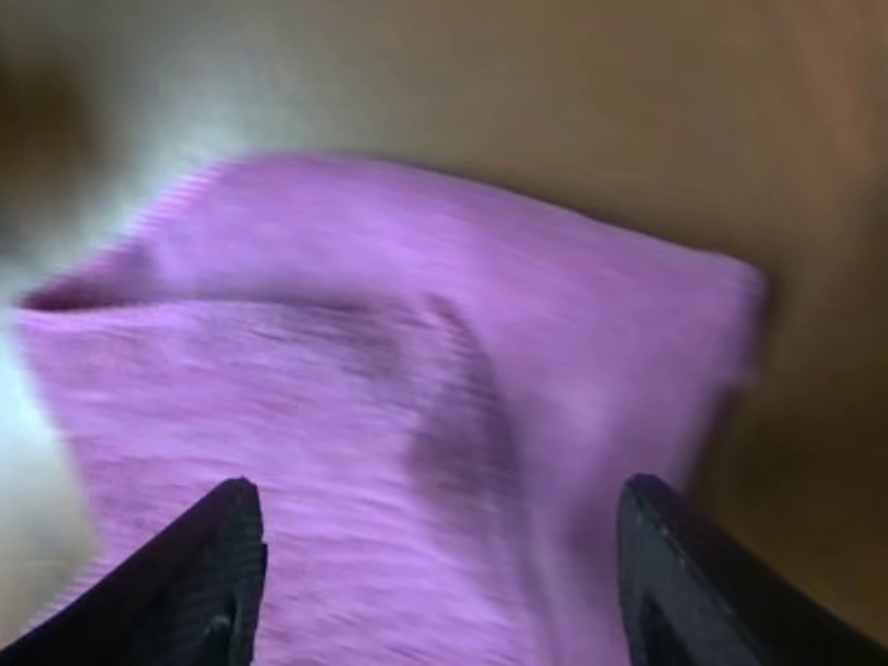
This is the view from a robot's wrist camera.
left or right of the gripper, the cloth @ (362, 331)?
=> left
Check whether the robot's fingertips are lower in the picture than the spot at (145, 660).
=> no
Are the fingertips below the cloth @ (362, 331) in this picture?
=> yes
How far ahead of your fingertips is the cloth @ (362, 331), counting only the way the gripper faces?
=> about 7.9cm
